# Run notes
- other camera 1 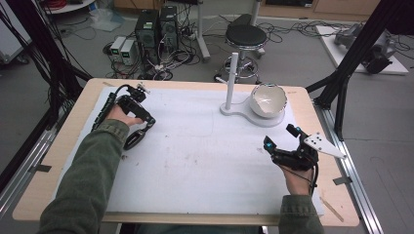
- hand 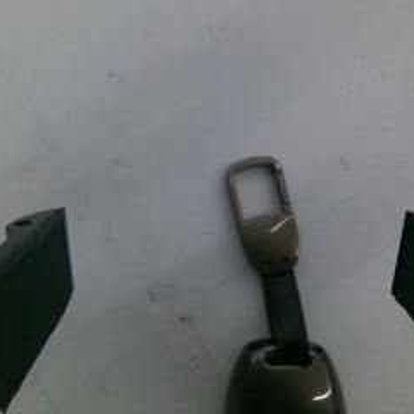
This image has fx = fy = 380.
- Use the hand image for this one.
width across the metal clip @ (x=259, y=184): 2 cm.
